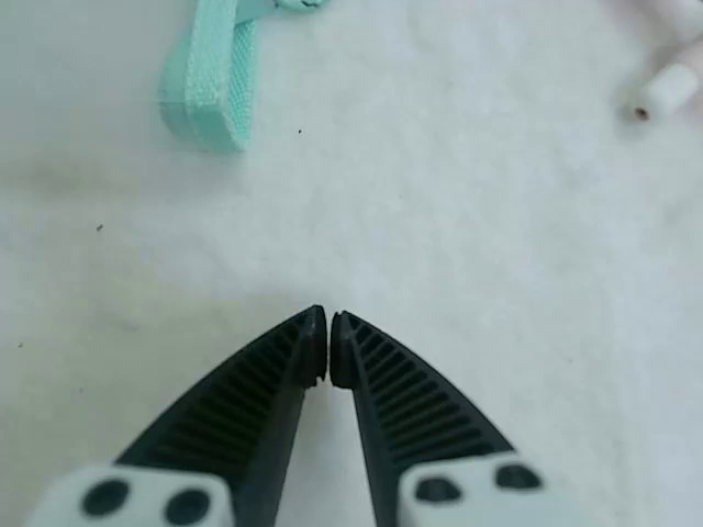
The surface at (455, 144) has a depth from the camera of 16.8 centimeters.
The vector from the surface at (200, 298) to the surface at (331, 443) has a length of 6.0 centimeters.
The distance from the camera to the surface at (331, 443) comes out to 15.1 centimeters.
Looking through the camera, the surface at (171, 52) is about 15.4 centimeters away.
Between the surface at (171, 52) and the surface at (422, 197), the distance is 9.0 centimeters.
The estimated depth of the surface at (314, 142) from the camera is 16.4 centimeters.
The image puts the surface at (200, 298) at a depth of 15.5 centimeters.
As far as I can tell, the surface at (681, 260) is 17.0 centimeters from the camera.
